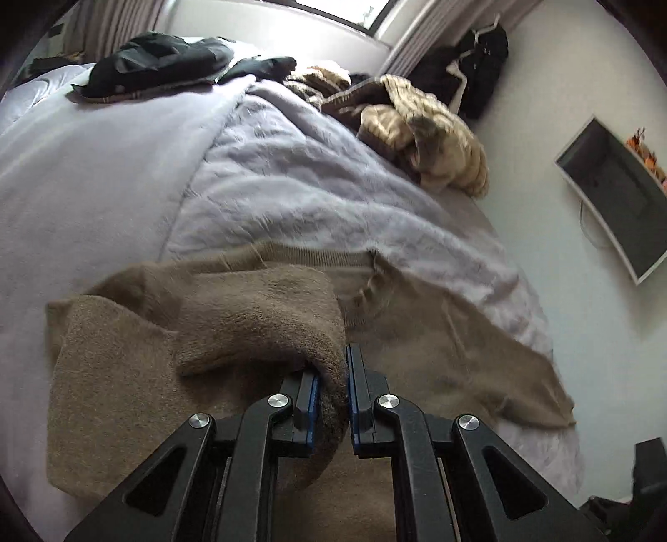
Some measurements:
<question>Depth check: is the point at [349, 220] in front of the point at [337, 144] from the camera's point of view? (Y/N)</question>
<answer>Y</answer>
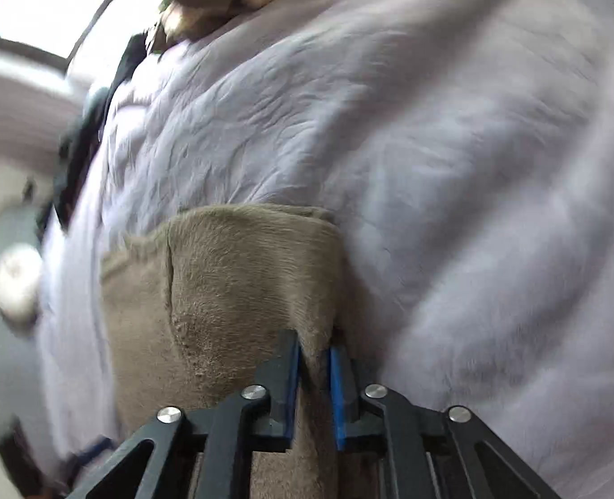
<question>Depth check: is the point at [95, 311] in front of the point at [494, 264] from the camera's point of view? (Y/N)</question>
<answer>N</answer>
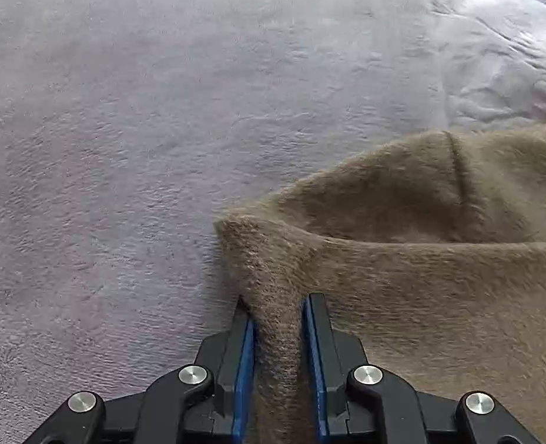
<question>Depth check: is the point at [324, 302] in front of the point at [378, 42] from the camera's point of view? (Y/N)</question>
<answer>Y</answer>
